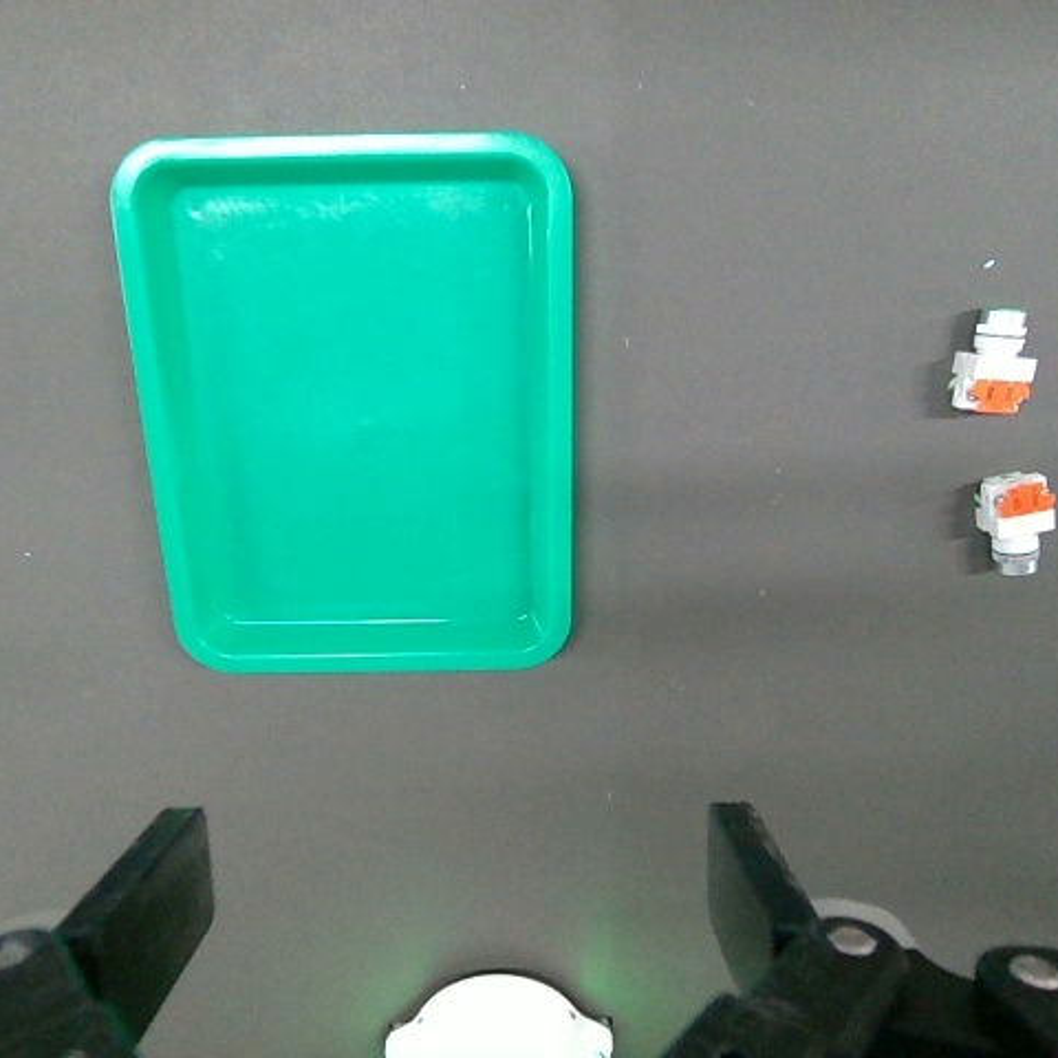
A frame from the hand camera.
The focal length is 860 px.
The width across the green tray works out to 10 inches.
